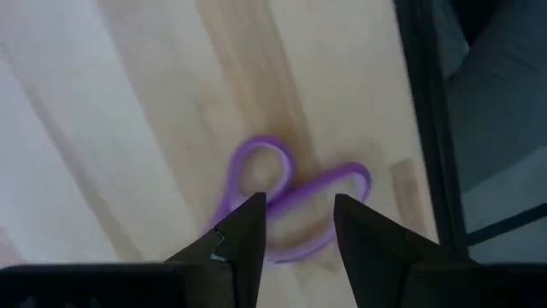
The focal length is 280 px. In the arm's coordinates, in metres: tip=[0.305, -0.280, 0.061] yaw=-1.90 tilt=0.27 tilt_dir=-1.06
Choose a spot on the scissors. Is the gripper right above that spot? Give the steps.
Scissors: at (284, 198)
Spot straight below the gripper: (273, 171)
Gap right in the image ≈ 0.005 m
Gap up in the image ≈ -0.015 m
Image right, in the arm's axes = (cos(yaw), sin(yaw)) = (cos(-1.90), sin(-1.90)) = (-0.323, -0.946)
Image up, in the arm's axes = (-sin(yaw), cos(yaw)) = (0.946, -0.323)
Move = gap right * image right + gap up * image up = 0.005 * (-0.323, -0.946) + (-0.015) * (0.946, -0.323) = (-0.016, 0.000) m
Goal = tip + move = (0.305, -0.280) + (-0.016, 0.000) = (0.289, -0.280) m
Length of the move = sqrt((-0.016)^2 + 0.000^2) = 0.016 m
Lined up (within 0.02 m)? 0.016 < 0.02, so yes
